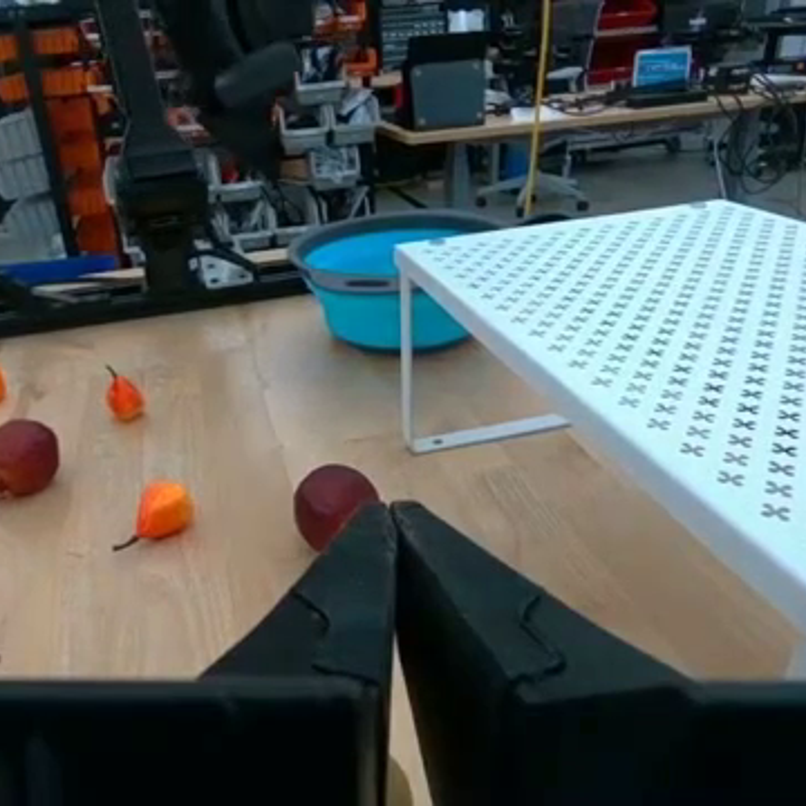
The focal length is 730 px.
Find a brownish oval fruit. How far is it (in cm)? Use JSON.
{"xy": [21, 448], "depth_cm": 45.9}
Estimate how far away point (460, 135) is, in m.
2.31
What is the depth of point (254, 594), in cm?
37.5
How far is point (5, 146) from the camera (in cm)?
262.6
